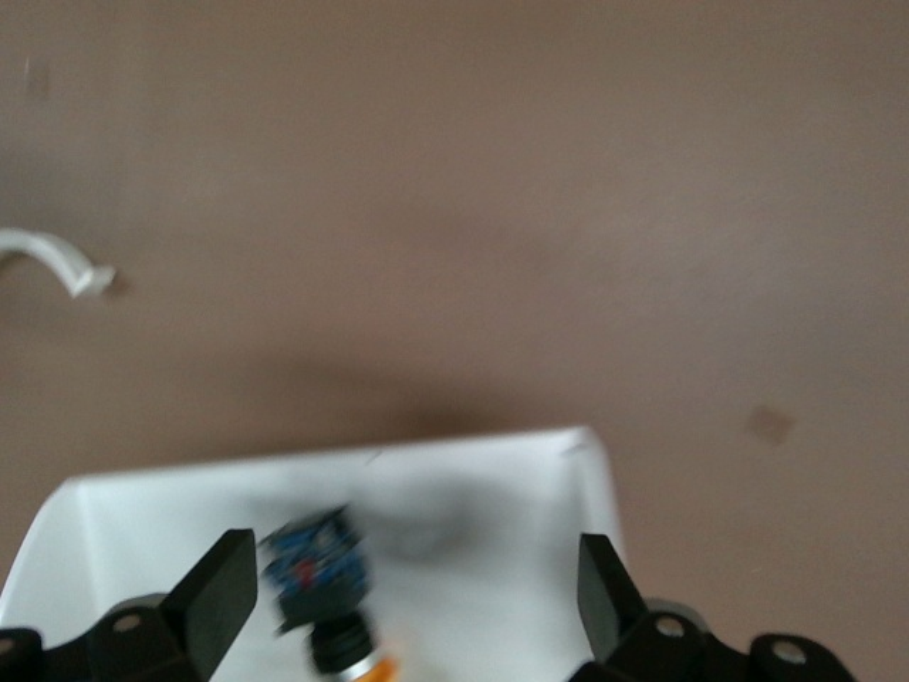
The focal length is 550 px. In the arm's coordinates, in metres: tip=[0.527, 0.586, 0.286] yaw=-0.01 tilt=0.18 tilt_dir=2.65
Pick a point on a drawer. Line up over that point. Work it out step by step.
Drawer: pixel (469, 483)
Spot straight below the gripper: (467, 459)
Offset right in the image: about 0.001 m
Offset up in the image: about -0.012 m
Image right, in the arm's axes = (cos(yaw), sin(yaw)) = (cos(-0.01), sin(-0.01)) = (1.000, -0.010)
Image up, in the arm's axes = (-sin(yaw), cos(yaw)) = (0.010, 1.000)
Move = offset right * image right + offset up * image up = 0.001 * (1.000, -0.010) + (-0.012) * (0.010, 1.000) = (0.001, -0.012) m
Goal = tip + move = (0.527, 0.586) + (0.001, -0.012) = (0.528, 0.574) m
Length of the move = sqrt(0.001^2 + (-0.012)^2) = 0.012 m
Lined up before the move (within 0.02 m)? 0.012 < 0.02, so yes
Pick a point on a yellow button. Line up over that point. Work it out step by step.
Yellow button: pixel (330, 590)
Spot straight below the gripper: (467, 459)
Offset right in the image: about -0.058 m
Offset up in the image: about -0.053 m
Image right, in the arm's axes = (cos(yaw), sin(yaw)) = (cos(-0.01), sin(-0.01)) = (1.000, -0.010)
Image up, in the arm's axes = (-sin(yaw), cos(yaw)) = (0.010, 1.000)
Move = offset right * image right + offset up * image up = -0.058 * (1.000, -0.010) + (-0.053) * (0.010, 1.000) = (-0.059, -0.052) m
Goal = tip + move = (0.527, 0.586) + (-0.059, -0.052) = (0.468, 0.534) m
Length of the move = sqrt((-0.059)^2 + (-0.052)^2) = 0.079 m
Lined up before the move (within 0.02 m)? 0.079 >= 0.02, so no
